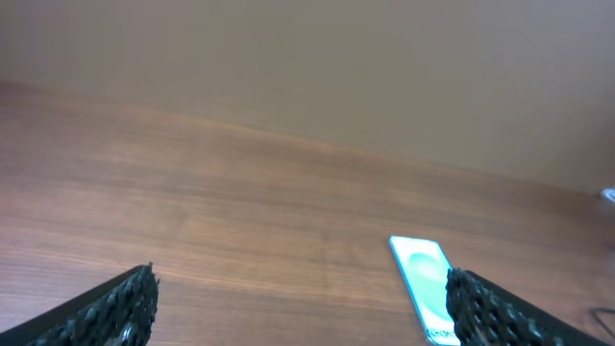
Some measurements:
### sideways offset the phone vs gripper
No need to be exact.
Close to 14 cm to the right.

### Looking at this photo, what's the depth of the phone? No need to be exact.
39 cm, roughly.

